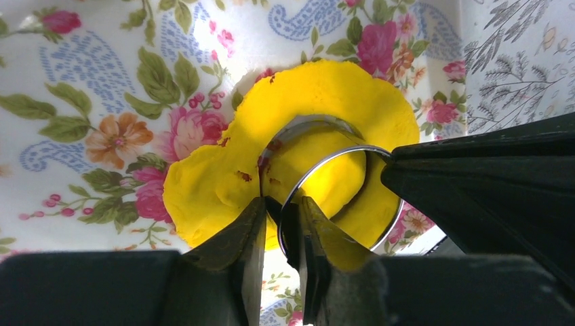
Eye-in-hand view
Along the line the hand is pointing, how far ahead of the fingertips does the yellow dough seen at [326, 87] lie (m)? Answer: That'd be 0.036 m.
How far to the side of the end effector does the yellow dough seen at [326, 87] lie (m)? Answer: Roughly 0.020 m to the right.
